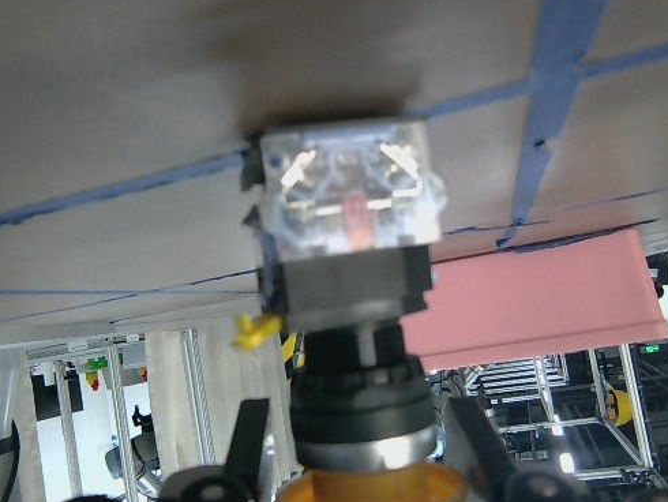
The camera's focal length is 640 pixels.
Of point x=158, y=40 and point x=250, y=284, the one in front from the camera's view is point x=158, y=40.
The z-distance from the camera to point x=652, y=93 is 152 mm.
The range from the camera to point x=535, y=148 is 191 mm.
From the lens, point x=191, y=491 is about 105 mm away.
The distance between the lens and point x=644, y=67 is 131 mm.
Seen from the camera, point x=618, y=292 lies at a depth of 576 mm.
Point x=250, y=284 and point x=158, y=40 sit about 448 mm from each other.
